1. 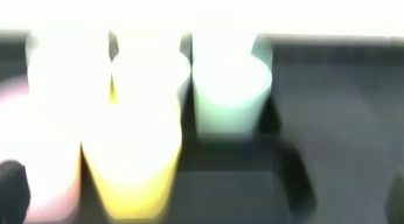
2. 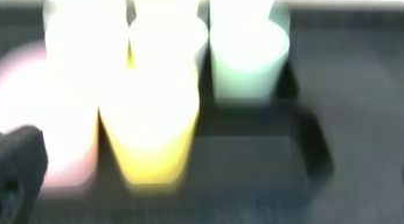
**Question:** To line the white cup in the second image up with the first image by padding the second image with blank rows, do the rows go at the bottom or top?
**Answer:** top

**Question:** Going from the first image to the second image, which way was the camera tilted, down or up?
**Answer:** down

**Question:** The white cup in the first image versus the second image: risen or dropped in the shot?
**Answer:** dropped

